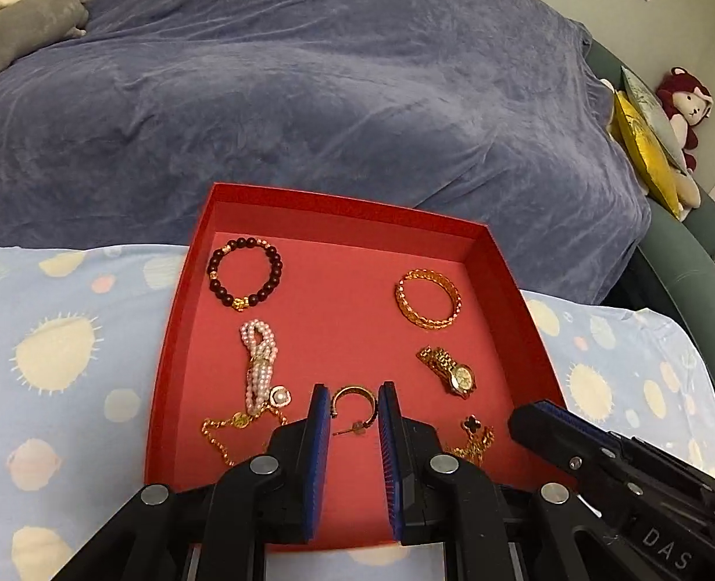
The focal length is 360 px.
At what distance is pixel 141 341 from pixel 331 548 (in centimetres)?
17.0

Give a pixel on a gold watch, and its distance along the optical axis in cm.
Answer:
(447,371), 24.4 cm

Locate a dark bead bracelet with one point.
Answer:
(244, 282)

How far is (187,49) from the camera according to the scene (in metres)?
0.617

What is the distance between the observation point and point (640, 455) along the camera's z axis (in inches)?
4.72

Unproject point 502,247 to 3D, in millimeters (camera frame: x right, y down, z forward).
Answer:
(341, -104, 798)

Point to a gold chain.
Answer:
[224,431]

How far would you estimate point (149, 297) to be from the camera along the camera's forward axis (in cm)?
22.5

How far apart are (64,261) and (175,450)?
17.5 centimetres

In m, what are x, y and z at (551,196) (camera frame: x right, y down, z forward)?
(0.470, -0.232, 0.765)

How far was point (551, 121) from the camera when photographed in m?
0.902

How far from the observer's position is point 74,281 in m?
0.206

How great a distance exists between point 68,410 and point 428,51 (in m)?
1.084

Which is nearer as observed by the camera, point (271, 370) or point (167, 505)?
point (167, 505)

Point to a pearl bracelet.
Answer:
(259, 364)

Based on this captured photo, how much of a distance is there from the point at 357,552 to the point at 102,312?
0.223m

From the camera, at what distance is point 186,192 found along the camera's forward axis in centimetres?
60.7

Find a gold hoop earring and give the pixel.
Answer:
(353,394)

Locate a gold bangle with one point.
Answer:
[428, 299]

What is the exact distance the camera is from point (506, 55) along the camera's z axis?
0.927 meters

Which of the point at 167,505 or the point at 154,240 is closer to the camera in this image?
the point at 167,505

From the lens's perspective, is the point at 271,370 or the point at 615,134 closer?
the point at 271,370

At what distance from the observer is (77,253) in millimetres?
218
